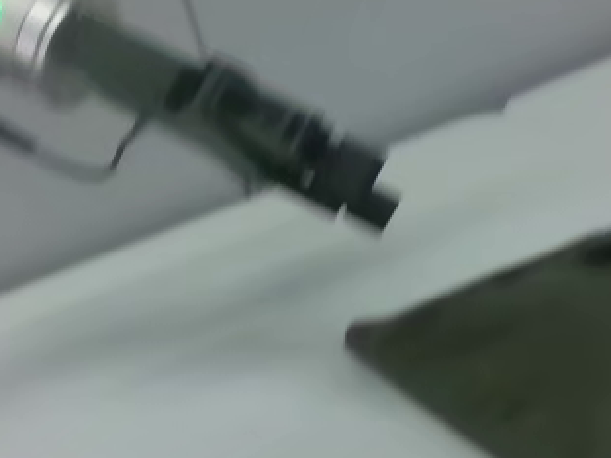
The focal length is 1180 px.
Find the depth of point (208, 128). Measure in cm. Looks like 55.4 centimeters.
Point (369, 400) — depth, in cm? Approximately 52.1 centimeters.
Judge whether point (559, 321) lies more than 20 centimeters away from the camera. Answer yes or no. Yes
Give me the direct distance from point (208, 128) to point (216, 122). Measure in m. Somewhere around 0.005 meters.
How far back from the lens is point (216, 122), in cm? About 55.3 centimeters.
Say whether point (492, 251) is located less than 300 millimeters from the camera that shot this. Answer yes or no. No
